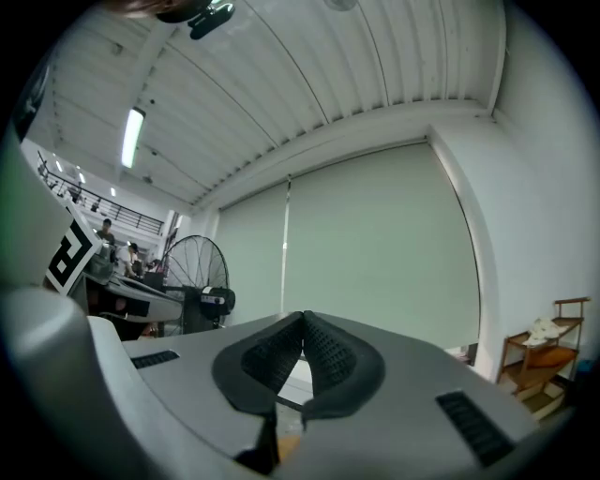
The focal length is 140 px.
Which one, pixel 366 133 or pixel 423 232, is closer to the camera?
pixel 423 232

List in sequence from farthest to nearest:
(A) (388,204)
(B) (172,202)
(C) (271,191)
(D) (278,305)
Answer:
(B) (172,202), (C) (271,191), (D) (278,305), (A) (388,204)

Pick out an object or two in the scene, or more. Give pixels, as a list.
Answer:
- blind-covered window (375, 252)

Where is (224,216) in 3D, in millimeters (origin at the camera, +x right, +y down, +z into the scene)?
(-1557, -477, 2608)

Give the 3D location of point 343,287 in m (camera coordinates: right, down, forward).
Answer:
(0.361, 0.419, 1.198)

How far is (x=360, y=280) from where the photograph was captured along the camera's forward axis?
1.147 meters

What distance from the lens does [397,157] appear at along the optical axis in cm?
127.7

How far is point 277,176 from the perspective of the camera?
199.9 cm

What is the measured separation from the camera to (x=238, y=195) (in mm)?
2393

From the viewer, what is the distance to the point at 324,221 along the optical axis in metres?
1.479

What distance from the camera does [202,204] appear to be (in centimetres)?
277.2

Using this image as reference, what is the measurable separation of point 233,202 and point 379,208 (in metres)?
2.491

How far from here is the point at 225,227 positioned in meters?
2.456

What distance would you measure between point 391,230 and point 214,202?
3097 millimetres

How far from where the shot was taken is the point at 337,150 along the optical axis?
155.8 cm

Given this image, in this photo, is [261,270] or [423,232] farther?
[261,270]

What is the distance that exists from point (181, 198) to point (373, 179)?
4.005 m

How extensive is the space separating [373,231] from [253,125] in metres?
1.900
